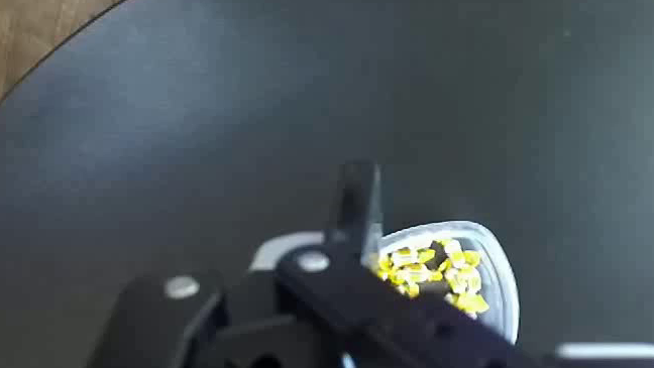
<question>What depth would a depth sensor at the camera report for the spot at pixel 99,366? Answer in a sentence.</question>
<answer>The spot at pixel 99,366 is at a depth of 100 millimetres.</answer>
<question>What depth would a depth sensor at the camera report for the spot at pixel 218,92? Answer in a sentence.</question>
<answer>The spot at pixel 218,92 is at a depth of 679 millimetres.</answer>
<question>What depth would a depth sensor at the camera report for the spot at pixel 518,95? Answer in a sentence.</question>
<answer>The spot at pixel 518,95 is at a depth of 695 millimetres.</answer>
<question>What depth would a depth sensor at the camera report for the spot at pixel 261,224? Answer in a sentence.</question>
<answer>The spot at pixel 261,224 is at a depth of 717 millimetres.</answer>
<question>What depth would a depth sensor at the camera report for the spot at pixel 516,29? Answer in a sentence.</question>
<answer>The spot at pixel 516,29 is at a depth of 677 millimetres.</answer>
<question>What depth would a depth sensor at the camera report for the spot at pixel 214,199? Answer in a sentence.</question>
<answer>The spot at pixel 214,199 is at a depth of 708 millimetres.</answer>
